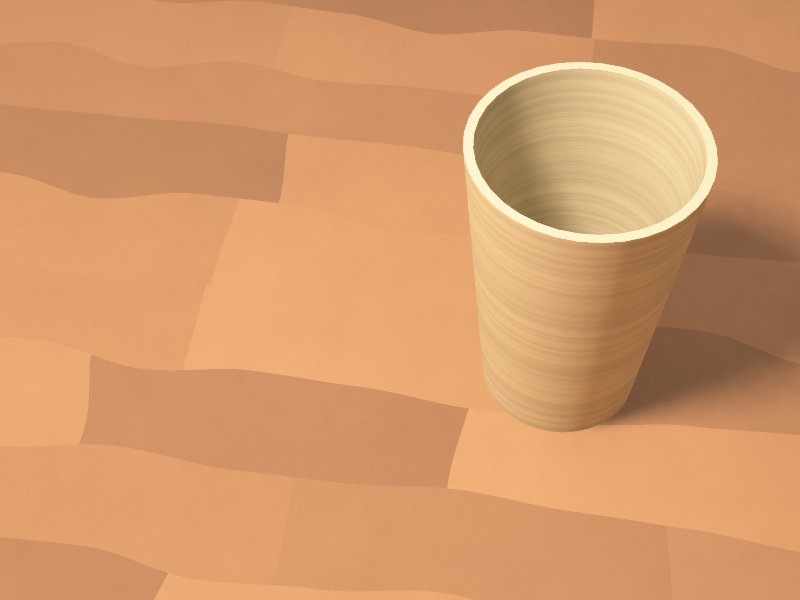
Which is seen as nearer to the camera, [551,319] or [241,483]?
[551,319]

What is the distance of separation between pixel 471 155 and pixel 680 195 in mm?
71

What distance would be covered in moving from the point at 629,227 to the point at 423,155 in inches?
4.69

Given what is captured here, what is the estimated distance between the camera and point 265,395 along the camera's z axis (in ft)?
1.71

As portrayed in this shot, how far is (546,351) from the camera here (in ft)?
1.55

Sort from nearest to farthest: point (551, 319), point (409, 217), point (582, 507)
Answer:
point (551, 319) < point (582, 507) < point (409, 217)

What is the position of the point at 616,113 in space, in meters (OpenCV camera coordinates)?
(0.067, -0.058, 0.475)

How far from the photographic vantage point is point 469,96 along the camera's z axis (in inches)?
24.22

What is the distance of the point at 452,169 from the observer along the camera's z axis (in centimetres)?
58.9

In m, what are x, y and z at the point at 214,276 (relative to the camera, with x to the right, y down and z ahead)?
(-0.067, -0.009, 0.554)

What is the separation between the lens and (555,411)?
501mm

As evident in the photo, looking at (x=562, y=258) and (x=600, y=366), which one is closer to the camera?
(x=562, y=258)

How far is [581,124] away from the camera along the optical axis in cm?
48.1

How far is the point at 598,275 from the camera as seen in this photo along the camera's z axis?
0.43 meters

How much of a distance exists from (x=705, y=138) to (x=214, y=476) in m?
0.19

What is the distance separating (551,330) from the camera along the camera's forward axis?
0.46 meters

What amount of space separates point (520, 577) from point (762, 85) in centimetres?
25.0

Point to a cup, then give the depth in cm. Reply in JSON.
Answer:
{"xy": [579, 179], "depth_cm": 49.7}
